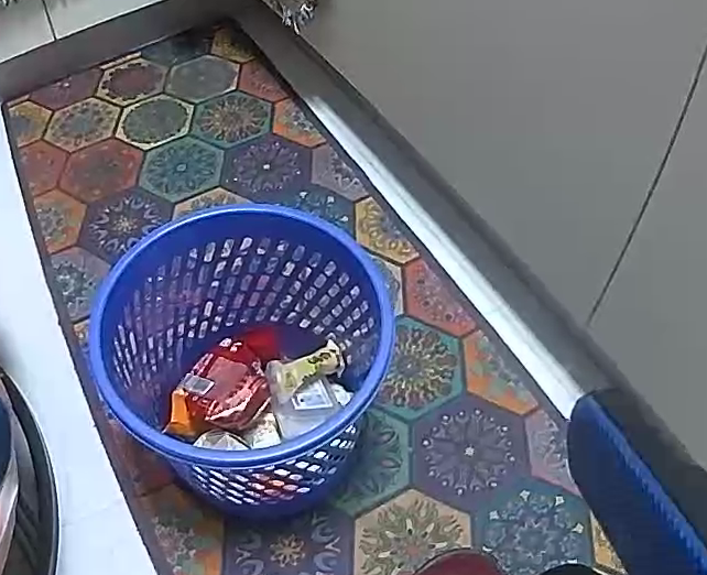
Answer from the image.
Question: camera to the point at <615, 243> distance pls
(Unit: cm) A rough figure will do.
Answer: I'd estimate 62 cm.

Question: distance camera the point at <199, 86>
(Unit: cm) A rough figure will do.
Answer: Its depth is about 109 cm.

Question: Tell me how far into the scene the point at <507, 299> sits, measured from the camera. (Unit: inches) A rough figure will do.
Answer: About 34 in.

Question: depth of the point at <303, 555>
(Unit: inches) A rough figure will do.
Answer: I'd estimate 27 in.

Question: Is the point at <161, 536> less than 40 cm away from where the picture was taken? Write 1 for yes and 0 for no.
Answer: 0

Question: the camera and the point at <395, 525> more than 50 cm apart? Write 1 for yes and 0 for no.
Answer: 1

